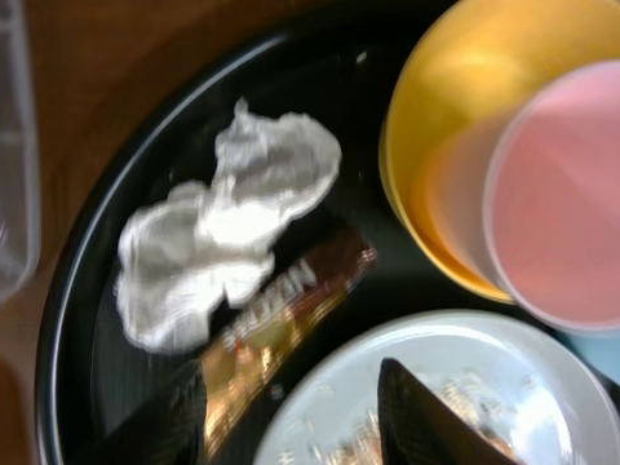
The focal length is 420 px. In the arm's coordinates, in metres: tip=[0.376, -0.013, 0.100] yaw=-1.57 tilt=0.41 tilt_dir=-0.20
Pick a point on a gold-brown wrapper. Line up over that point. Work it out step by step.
Gold-brown wrapper: pixel (283, 317)
Where the gripper would land: (273, 295)
Offset right in the image ≈ 0.004 m
Offset up in the image ≈ -0.009 m
Image right, in the arm's axes = (cos(yaw), sin(yaw)) = (cos(-1.57), sin(-1.57)) = (0.001, -1.000)
Image up, in the arm's axes = (-sin(yaw), cos(yaw)) = (1.000, 0.001)
Move = offset right × image right + offset up × image up = 0.004 × (0.001, -1.000) + (-0.009) × (1.000, 0.001) = (-0.009, -0.004) m
Goal = tip + move = (0.376, -0.013) + (-0.009, -0.004) = (0.367, -0.017) m
Distance to move = √((-0.009)² + (-0.004)²) = 0.010 m
Already lined up (within 0.02 m)? 0.010 < 0.02, so yes
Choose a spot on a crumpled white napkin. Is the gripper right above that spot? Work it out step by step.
Crumpled white napkin: pixel (230, 221)
Where the gripper would land: (273, 295)
Offset right in the image ≈ -0.019 m
Offset up in the image ≈ 0.035 m
Image right, in the arm's axes = (cos(yaw), sin(yaw)) = (cos(-1.57), sin(-1.57)) = (0.001, -1.000)
Image up, in the arm's axes = (-sin(yaw), cos(yaw)) = (1.000, 0.001)
Move = offset right × image right + offset up × image up = -0.019 × (0.001, -1.000) + 0.035 × (1.000, 0.001) = (0.035, 0.019) m
Goal = tip + move = (0.376, -0.013) + (0.035, 0.019) = (0.411, 0.006) m
Distance to move = √(0.035² + 0.019²) = 0.040 m
Lined up (within 0.02 m)? 0.040 ≥ 0.02, so no
